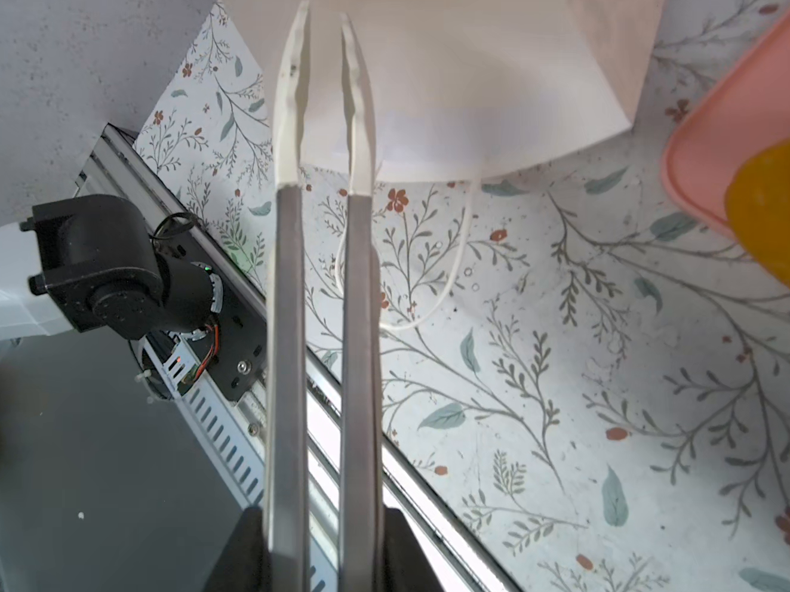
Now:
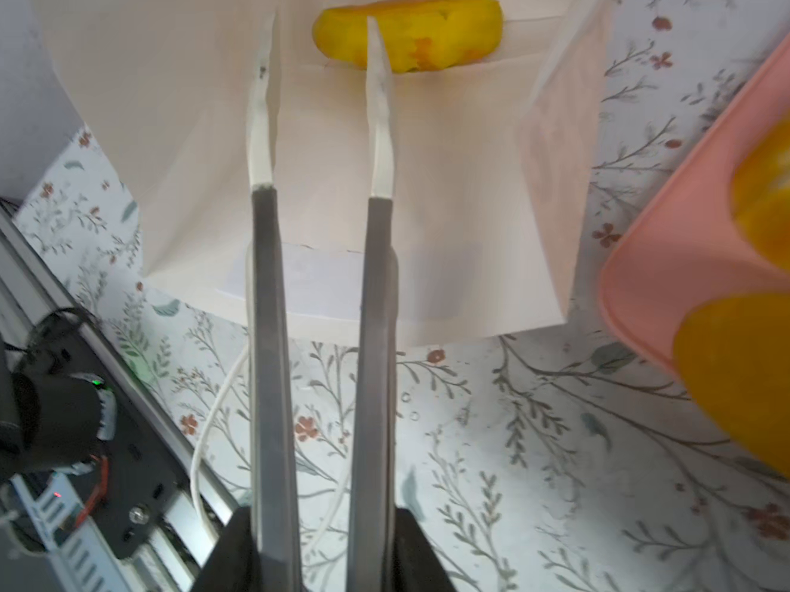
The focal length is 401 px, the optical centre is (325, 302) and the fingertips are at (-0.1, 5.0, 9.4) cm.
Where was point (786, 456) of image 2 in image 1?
out of view
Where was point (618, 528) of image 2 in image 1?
[660, 374]
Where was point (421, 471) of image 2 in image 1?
[478, 332]
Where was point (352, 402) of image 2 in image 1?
[419, 278]
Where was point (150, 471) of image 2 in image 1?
[250, 335]
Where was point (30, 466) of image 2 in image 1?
[164, 323]
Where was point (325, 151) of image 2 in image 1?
[396, 37]
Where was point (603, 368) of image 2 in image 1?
[662, 237]
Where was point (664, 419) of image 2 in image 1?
[719, 280]
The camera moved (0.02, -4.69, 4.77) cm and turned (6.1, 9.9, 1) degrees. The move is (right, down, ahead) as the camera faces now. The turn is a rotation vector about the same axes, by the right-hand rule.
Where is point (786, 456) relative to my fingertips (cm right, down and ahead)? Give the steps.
Same point in image 1: out of view, so can't triangulate
Estimated depth: about 15.8 cm
Right of the camera: about 18.2 cm
Down from the camera: about 5.7 cm
From the fingertips = (right, down, depth) - fingertips = (18.2, 5.7, 15.8) - (-0.1, 5.0, 9.4) = (18.3, 0.7, 6.4) cm
Between the fingers? no
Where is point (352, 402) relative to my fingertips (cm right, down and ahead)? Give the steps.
Same point in image 1: (419, 278)
Lens distortion: small, but non-square pixels can throw off triangulation
Estimated depth: about 26.2 cm
Right of the camera: about 1.7 cm
Down from the camera: about 6.1 cm
From the fingertips = (right, down, depth) - fingertips = (1.7, 6.1, 26.2) - (-0.1, 5.0, 9.4) = (1.8, 1.1, 16.8) cm
Between the fingers? no
